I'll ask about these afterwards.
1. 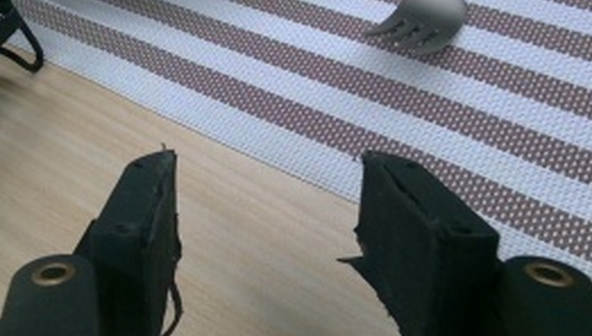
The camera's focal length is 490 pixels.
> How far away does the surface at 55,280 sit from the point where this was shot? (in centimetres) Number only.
6.2
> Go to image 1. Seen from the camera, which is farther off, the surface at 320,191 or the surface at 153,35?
surface at 153,35
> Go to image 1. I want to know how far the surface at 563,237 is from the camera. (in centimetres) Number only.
14.8
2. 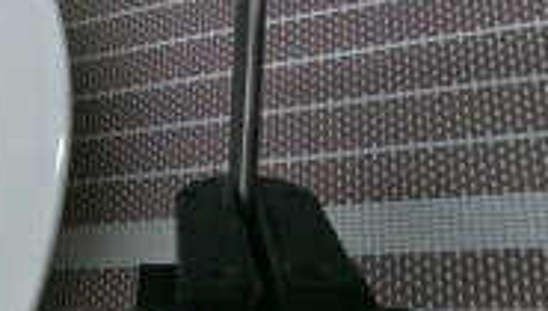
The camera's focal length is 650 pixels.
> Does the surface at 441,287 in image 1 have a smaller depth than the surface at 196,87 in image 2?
Yes.
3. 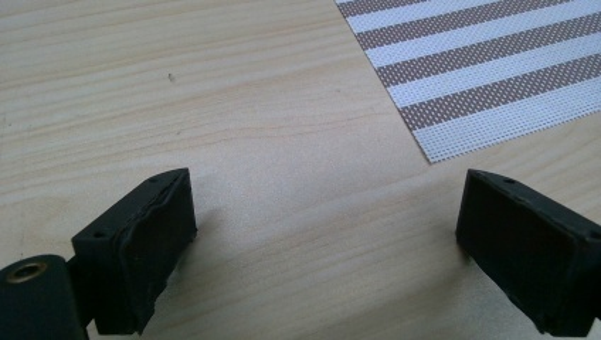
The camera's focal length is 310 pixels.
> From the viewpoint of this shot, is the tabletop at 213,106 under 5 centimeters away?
No.
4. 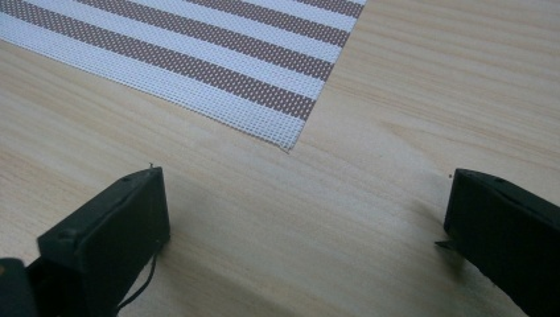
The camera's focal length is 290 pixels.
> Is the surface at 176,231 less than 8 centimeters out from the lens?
No.
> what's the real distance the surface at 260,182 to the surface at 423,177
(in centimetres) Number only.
5.9
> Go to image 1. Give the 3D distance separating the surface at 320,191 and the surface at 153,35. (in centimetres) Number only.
9.7
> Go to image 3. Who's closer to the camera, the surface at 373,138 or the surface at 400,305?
surface at 400,305
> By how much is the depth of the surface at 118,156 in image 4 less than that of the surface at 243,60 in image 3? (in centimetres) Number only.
2.6
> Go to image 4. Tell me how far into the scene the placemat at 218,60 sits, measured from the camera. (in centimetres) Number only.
13.2
